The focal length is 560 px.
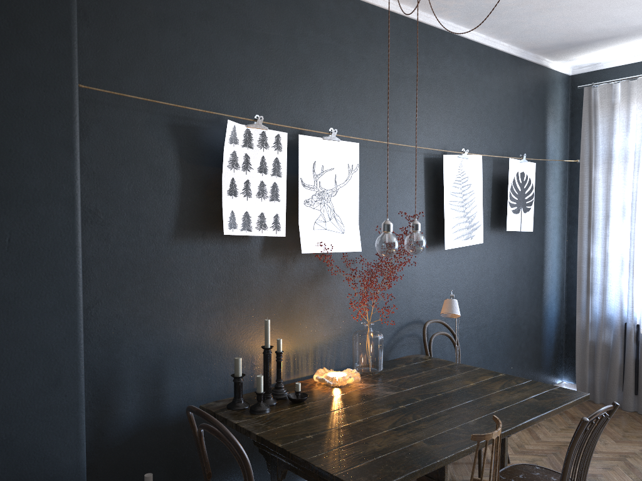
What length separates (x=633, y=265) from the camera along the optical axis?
15.1 ft

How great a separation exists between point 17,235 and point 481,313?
340cm

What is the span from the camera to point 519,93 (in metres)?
4.59

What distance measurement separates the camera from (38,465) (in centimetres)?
204

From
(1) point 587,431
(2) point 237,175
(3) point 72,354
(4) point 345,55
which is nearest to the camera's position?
(3) point 72,354

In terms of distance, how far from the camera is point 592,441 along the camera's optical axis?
2.42 meters

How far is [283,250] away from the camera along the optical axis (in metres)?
3.09

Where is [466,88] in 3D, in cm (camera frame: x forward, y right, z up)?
(412, 108, 119)

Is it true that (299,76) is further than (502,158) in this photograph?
No

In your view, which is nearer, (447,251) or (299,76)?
(299,76)

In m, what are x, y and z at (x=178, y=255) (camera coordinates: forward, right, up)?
(2.68, -0.69, -0.03)

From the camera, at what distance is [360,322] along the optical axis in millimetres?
3502

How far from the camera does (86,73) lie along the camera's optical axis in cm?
238

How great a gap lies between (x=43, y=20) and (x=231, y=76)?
3.29ft

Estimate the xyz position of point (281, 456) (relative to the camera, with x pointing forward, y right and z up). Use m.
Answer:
(2.44, -0.17, -0.91)

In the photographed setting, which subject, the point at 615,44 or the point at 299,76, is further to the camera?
the point at 615,44

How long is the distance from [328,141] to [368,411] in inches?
58.8

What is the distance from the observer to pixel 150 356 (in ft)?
8.57

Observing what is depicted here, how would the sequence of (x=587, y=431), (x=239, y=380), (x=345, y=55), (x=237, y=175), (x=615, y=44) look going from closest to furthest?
(x=587, y=431), (x=239, y=380), (x=237, y=175), (x=345, y=55), (x=615, y=44)

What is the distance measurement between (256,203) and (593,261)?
135 inches

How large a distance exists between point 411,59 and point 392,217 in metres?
1.07

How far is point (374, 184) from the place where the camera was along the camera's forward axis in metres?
3.54

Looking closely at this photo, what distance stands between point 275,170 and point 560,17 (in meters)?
2.41
